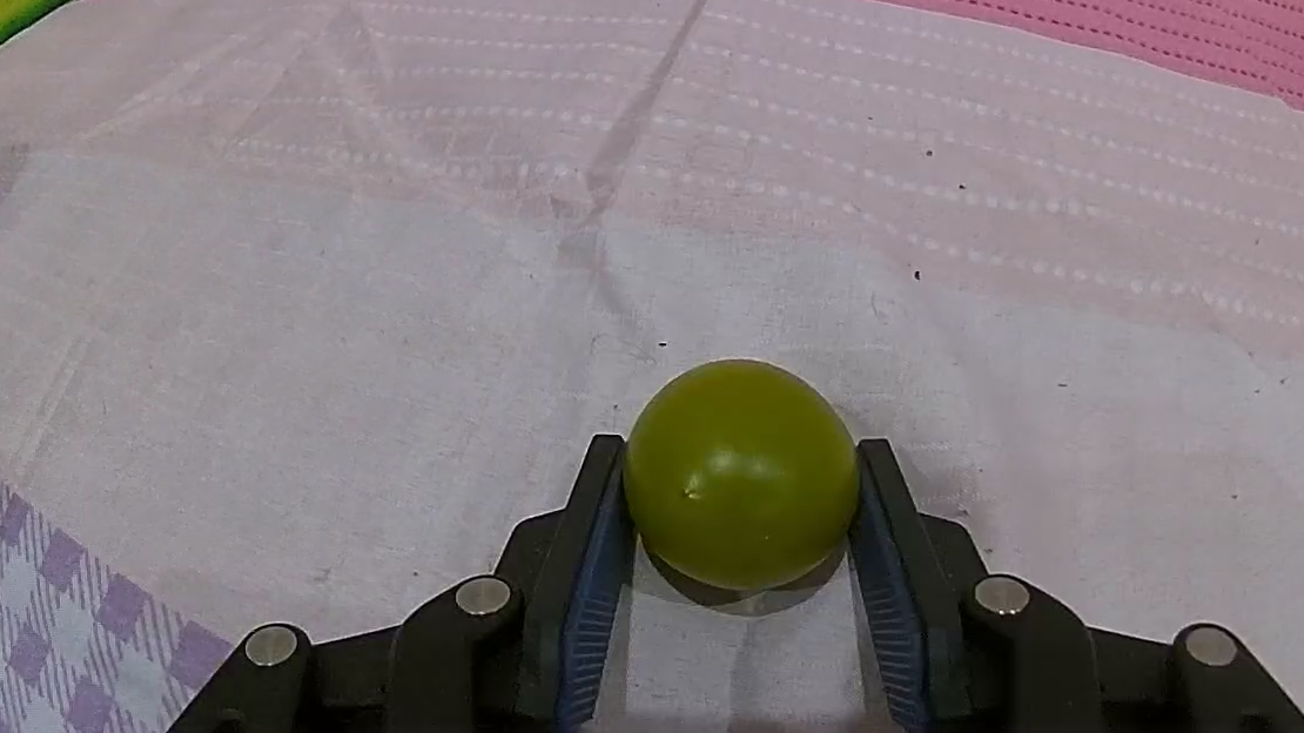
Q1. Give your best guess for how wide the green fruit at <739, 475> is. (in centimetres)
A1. 3.6 cm

